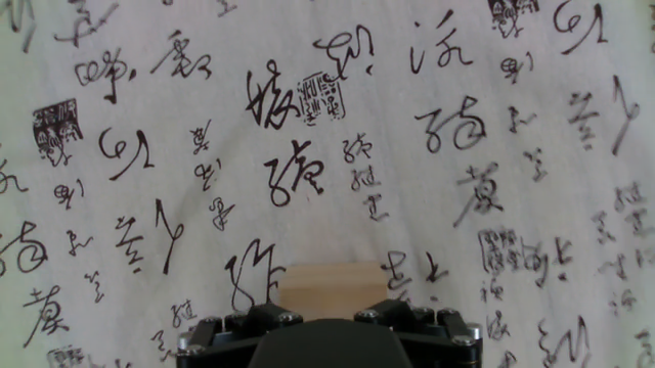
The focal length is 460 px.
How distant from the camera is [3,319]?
1.143 ft

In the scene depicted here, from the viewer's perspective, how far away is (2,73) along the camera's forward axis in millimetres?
334

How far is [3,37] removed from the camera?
33.2 centimetres
